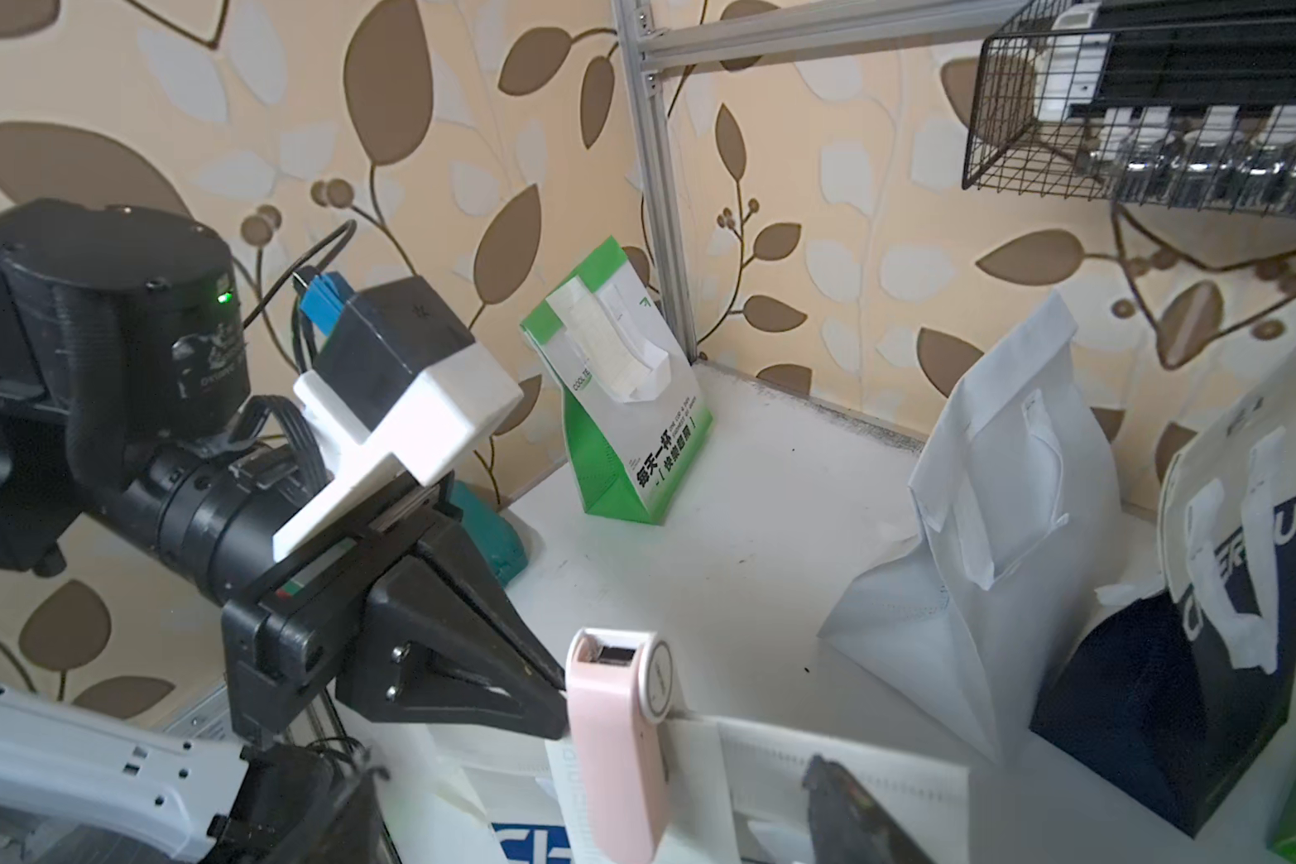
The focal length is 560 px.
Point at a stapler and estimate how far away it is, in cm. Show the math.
Location: (615, 750)
Edges: (575, 748), (661, 748)
Apparent size = 661 - 575 = 86 px
True size ≈ 2.9 cm
Distance from the camera = focal length * true size / apparent size = 560 * 2.9 / 86 = 18.9 cm
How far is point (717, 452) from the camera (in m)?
0.772
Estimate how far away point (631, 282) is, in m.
0.683
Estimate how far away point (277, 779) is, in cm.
44.2
